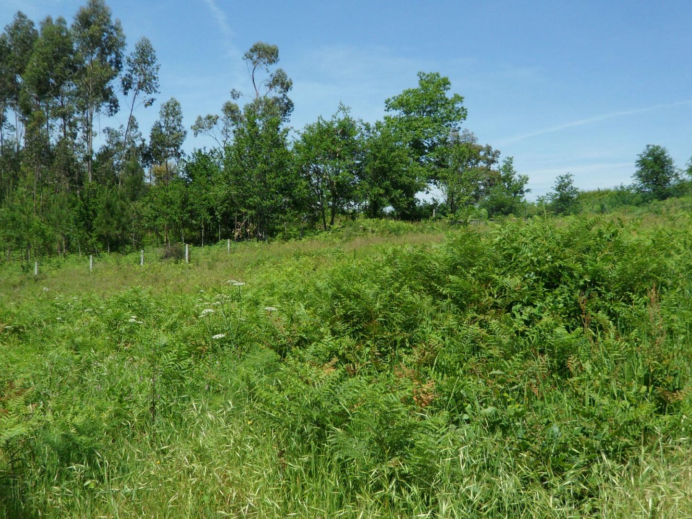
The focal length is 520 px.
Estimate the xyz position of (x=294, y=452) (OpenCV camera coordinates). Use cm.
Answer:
(-36, 141, 385)

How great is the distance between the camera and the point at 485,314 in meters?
5.22

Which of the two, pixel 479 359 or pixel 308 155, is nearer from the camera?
pixel 479 359

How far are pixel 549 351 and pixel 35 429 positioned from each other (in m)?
4.16

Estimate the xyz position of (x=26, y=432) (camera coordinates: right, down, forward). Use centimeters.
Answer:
(-233, 127, 404)

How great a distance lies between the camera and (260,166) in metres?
35.2

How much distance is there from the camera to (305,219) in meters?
40.3

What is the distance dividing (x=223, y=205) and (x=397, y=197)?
42.6ft

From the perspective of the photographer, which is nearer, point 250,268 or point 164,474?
point 164,474

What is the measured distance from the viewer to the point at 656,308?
4593 mm

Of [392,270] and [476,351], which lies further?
[392,270]

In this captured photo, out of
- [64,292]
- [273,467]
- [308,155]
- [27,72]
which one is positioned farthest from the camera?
[27,72]

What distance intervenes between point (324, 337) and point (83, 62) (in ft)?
166

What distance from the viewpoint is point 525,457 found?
336 centimetres

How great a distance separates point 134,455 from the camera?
4.17 meters

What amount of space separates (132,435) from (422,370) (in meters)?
2.51

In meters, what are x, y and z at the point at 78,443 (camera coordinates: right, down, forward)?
(-2.02, 1.40, 4.15)

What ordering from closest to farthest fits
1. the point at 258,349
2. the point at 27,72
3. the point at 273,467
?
the point at 273,467
the point at 258,349
the point at 27,72

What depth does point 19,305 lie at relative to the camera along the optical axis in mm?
11998

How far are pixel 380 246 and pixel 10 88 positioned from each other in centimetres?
4909

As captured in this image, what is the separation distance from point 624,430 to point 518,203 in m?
26.5

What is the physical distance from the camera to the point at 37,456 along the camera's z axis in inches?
162

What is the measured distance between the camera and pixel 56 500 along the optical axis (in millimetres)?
3798
